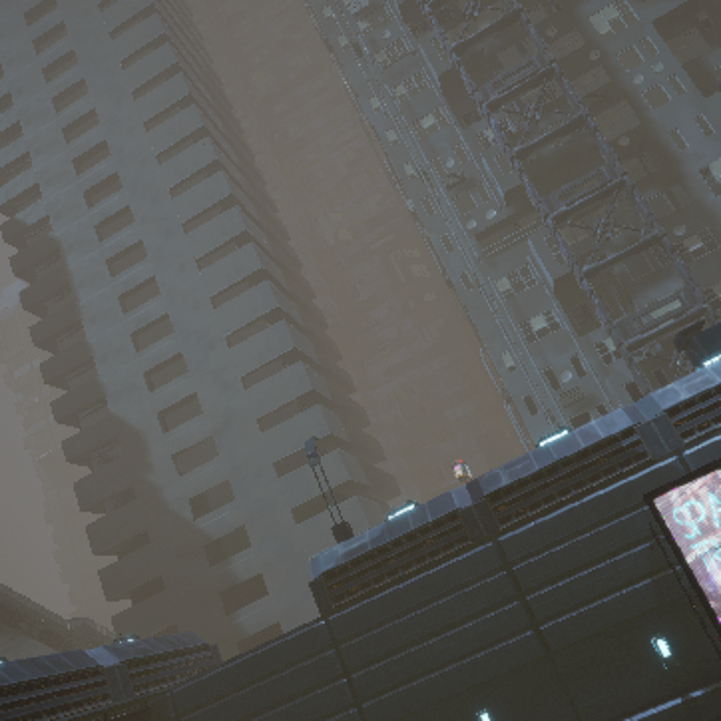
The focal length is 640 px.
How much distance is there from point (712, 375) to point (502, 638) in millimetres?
10175

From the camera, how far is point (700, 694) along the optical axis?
15.5 metres

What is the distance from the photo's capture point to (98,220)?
47475 mm

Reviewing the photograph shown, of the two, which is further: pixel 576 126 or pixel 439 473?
pixel 439 473

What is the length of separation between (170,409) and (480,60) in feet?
93.4

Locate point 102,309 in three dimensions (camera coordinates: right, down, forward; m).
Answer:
(-17.05, -2.97, 45.02)

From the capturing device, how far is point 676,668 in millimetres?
16101

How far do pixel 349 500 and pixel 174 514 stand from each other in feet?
36.9

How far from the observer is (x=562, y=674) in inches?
668

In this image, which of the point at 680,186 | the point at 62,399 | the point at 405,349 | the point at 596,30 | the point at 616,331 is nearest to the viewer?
the point at 616,331

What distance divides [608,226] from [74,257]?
116 ft

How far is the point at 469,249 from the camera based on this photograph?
37.8 metres

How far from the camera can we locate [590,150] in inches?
1421

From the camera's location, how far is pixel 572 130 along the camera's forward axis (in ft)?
117

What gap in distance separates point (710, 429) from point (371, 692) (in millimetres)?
12899

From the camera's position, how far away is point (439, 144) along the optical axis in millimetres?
40590

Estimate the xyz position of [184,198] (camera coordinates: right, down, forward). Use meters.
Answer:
(-11.56, -10.37, 45.61)

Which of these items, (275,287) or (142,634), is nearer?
(142,634)

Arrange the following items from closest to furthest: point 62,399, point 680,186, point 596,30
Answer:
point 680,186 < point 596,30 < point 62,399

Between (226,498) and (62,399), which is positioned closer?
(226,498)

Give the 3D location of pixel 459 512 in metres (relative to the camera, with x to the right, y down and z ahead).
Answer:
(3.15, 4.91, 19.55)

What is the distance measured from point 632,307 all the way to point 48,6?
168ft

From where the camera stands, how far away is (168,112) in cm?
4900
